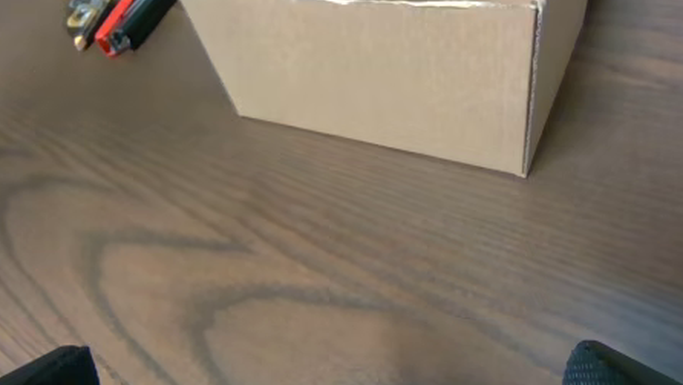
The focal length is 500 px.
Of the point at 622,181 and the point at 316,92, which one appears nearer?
the point at 622,181

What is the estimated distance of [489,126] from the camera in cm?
24.2

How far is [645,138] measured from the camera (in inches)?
10.19

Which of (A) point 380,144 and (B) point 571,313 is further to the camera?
(A) point 380,144

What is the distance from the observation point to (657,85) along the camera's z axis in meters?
0.279

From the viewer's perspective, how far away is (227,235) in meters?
0.280

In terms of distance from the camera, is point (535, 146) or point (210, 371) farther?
point (535, 146)

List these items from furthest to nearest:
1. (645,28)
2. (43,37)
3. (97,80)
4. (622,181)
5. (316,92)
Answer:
(43,37)
(97,80)
(645,28)
(316,92)
(622,181)

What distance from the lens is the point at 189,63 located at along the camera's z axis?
402 millimetres

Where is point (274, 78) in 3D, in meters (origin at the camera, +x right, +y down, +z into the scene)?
(-0.039, -0.066, 0.290)

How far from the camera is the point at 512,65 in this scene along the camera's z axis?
207 millimetres

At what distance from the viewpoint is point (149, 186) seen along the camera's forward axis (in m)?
0.321

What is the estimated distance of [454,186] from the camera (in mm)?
267

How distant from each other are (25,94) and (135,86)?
0.396 ft

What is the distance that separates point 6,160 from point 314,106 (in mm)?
259

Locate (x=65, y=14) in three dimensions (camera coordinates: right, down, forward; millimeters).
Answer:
(-296, -190, 520)

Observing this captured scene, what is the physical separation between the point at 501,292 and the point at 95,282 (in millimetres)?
220

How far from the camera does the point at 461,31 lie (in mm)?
205

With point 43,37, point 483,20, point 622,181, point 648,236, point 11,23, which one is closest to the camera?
point 483,20

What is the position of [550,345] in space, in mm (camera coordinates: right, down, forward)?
(86, 63, 205)

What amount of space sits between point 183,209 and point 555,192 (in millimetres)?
210

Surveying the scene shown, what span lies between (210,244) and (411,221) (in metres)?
0.113

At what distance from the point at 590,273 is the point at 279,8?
0.617 ft
